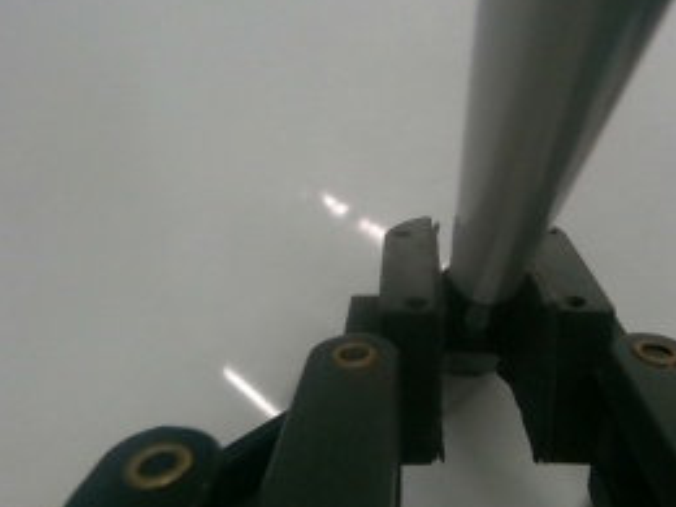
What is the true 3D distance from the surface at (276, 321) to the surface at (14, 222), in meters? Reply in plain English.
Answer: The straight-line distance between the surface at (276, 321) and the surface at (14, 222) is 0.09 meters.
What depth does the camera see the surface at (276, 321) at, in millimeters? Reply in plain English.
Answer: Seen from the camera, the surface at (276, 321) lies at a depth of 139 millimeters.
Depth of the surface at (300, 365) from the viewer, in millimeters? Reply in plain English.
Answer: The distance between the lens and the surface at (300, 365) is 133 millimeters.
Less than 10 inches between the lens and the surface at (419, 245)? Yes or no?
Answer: yes
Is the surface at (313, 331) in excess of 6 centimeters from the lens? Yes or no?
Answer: yes
